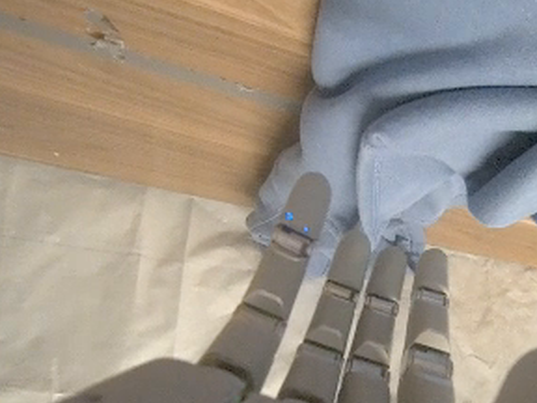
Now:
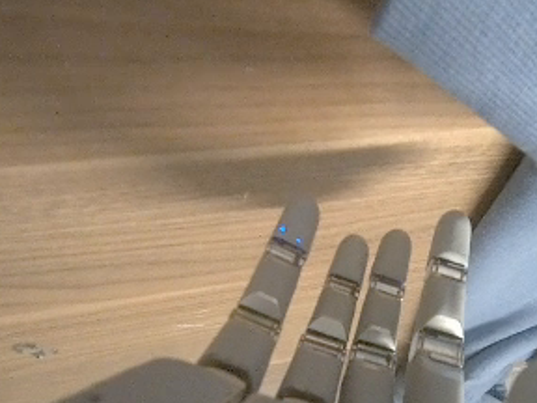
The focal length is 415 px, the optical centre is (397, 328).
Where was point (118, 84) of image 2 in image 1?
out of view
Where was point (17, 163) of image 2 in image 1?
out of view
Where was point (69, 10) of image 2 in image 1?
out of view
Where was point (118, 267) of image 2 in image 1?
out of view
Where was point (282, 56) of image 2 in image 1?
out of view
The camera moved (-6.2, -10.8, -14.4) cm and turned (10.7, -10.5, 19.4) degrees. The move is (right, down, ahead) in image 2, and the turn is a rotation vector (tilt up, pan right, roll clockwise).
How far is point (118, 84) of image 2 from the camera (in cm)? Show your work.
In image 1: out of view, so can't triangulate
Depth ≈ 12.7 cm
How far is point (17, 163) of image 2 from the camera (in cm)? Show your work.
In image 1: out of view, so can't triangulate
Depth ≈ 14.3 cm
